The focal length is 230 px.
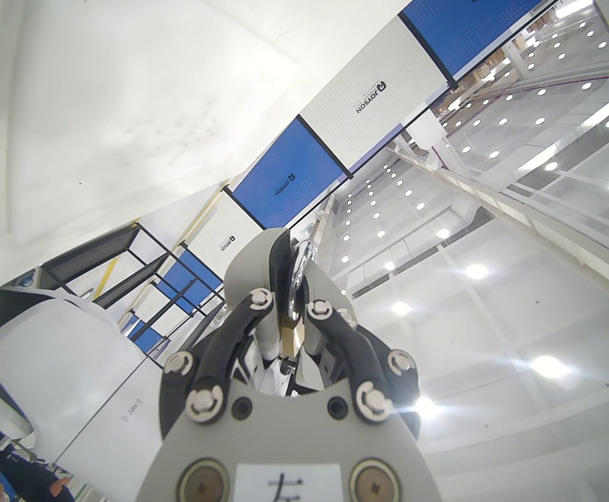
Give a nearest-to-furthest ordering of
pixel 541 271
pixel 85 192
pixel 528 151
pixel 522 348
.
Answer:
pixel 85 192 → pixel 522 348 → pixel 541 271 → pixel 528 151

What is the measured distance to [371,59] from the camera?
2.416 m

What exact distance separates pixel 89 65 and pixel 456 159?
1284.8 cm

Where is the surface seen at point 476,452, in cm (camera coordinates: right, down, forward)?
(502.2, 563.2, 574.6)

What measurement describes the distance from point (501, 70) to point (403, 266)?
1091.6 centimetres

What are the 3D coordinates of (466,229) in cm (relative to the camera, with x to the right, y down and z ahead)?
(713.0, -90.8, 926.4)

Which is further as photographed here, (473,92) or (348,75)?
(473,92)

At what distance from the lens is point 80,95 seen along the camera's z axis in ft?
0.371

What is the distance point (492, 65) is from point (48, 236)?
16.413 meters

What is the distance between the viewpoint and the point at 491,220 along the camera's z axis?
861.9 centimetres

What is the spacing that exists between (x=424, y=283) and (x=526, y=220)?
3.936m

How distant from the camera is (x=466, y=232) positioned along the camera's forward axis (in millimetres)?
9258

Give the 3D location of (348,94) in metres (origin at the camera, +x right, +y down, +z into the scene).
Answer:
(0.614, -1.866, 2.644)

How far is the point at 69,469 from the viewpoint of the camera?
12.29 inches

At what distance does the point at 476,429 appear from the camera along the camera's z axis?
6015 millimetres

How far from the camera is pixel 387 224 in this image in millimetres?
11287

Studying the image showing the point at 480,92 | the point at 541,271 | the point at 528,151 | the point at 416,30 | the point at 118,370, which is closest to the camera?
the point at 118,370

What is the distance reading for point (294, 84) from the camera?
358mm

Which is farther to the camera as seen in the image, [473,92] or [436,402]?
[473,92]

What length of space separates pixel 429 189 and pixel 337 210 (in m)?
4.803

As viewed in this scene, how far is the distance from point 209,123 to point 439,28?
128.16 inches

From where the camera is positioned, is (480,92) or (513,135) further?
(480,92)

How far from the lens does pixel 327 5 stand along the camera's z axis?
224 millimetres
